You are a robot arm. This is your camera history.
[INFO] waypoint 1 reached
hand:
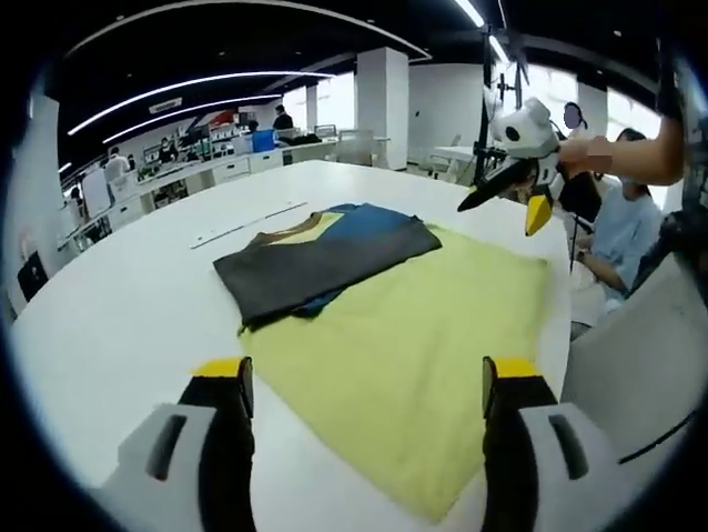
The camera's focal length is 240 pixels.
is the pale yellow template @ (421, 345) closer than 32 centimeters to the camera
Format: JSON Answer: {"result": true}
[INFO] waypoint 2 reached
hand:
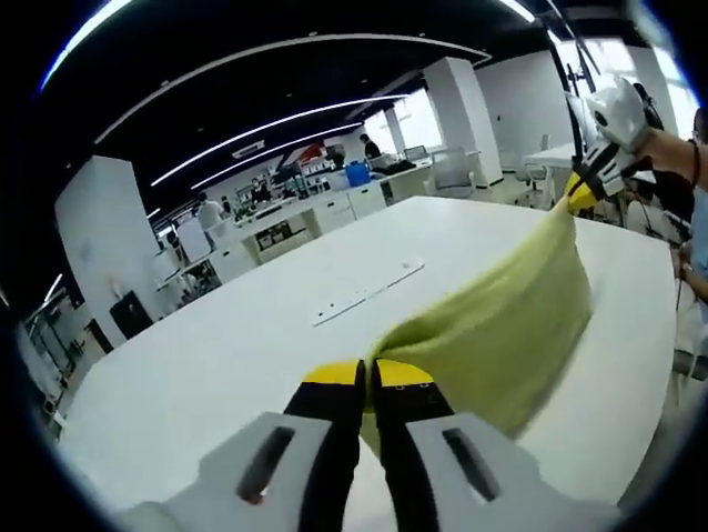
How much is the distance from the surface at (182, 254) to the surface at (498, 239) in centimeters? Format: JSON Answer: {"result_cm": 271.3}
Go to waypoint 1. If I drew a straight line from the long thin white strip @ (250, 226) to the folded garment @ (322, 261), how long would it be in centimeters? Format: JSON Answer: {"result_cm": 23.6}
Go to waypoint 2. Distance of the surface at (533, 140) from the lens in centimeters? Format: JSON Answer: {"result_cm": 286.4}
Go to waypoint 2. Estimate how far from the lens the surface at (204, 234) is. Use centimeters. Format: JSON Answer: {"result_cm": 199.6}
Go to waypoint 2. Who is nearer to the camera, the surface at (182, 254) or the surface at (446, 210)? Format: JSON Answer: {"result": "surface at (446, 210)"}
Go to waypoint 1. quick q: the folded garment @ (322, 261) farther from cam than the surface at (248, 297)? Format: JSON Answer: {"result": true}
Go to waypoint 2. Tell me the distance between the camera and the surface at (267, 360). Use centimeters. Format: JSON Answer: {"result_cm": 41.8}
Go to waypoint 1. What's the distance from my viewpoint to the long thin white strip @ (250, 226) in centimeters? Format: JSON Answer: {"result_cm": 45.2}
